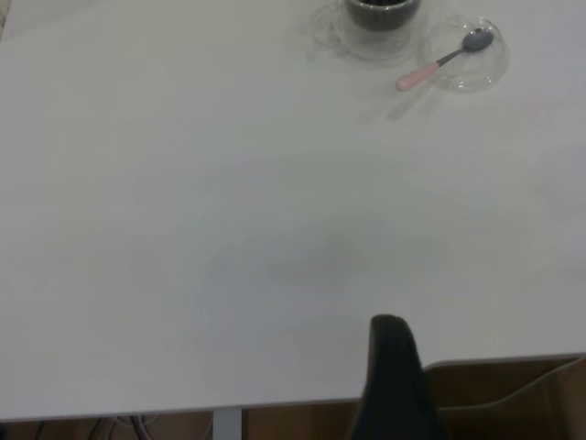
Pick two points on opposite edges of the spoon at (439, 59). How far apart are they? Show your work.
Real size ≈ 11.3 cm
Endpoints: (395, 84), (490, 33)
Apparent size = √((490 − 395)² + (84 − 33)²) = 108 px
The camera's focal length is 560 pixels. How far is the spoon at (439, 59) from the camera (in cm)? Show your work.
Distance = focal length × real size / apparent size = 560 × 11.3 / 108 = 58.6 cm
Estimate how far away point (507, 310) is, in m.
0.469
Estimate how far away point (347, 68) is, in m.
0.590
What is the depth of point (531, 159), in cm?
52.5
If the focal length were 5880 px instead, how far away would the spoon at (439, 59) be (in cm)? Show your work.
Distance = focal length × real size / apparent size = 5880 × 11.3 / 108 = 615.2 cm
